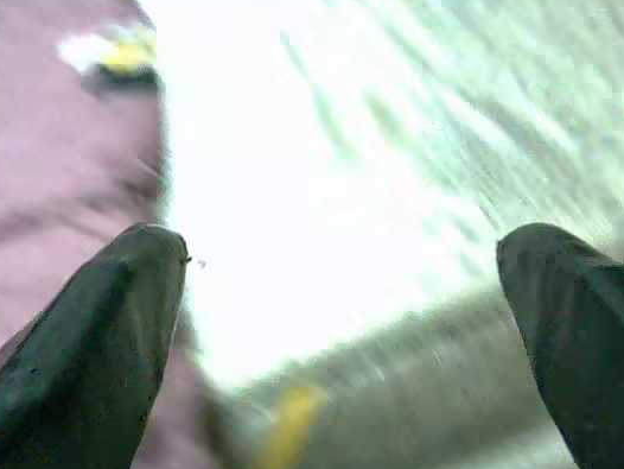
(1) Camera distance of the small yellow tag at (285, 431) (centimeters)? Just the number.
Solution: 16.6
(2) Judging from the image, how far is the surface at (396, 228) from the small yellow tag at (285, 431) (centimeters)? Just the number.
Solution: 8.7
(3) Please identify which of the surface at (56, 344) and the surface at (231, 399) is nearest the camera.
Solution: surface at (56, 344)
